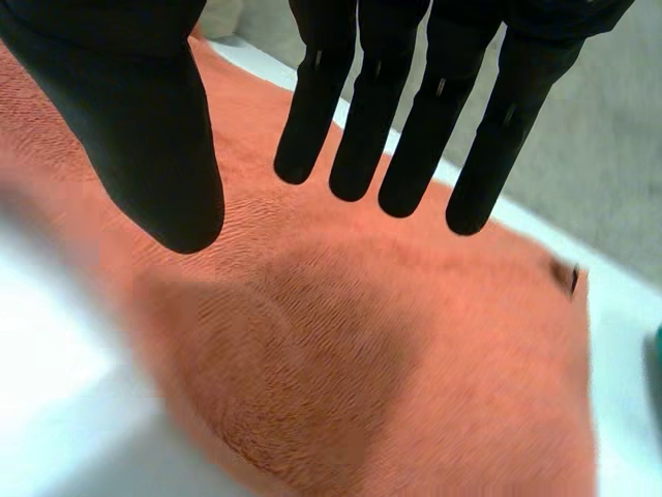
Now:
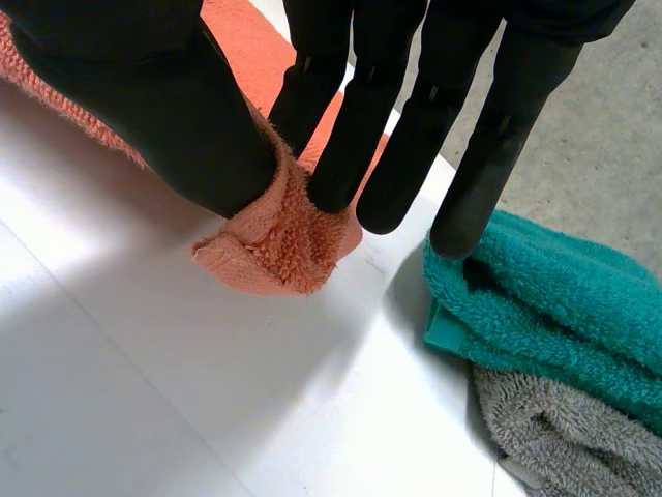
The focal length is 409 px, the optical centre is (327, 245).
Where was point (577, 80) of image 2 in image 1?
out of view
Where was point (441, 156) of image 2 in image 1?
[579, 240]
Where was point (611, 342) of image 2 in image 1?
out of view
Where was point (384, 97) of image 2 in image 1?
moved
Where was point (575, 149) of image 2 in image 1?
out of view
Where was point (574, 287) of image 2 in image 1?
out of view
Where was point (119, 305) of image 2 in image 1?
out of view
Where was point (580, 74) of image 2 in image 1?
out of view
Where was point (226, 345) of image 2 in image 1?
out of view
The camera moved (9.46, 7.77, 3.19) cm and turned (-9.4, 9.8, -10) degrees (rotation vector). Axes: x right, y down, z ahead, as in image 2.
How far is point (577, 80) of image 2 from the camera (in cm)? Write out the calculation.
Same point in image 1: out of view, so can't triangulate
Depth by eye ≈ 50.1 cm
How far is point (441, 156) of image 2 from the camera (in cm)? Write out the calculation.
Same point in image 1: (579, 240)
Lens distortion: small
Corrected for the turn = (579, 240) rotated by (9.4, -9.8, 10) degrees = (495, 211)
Disparity in y = 211 - 156 = 55 px
Pixels from centre = 211 - 245 = -34 px
Depth = (focal length × move down - pixels from centre × move ahead) / disparity = (409 × 7.77 - (-34) × 3.19) / 55 = (3177.93 - (-108.46)) / 55 = 3286.39 / 55 = 59.8 cm
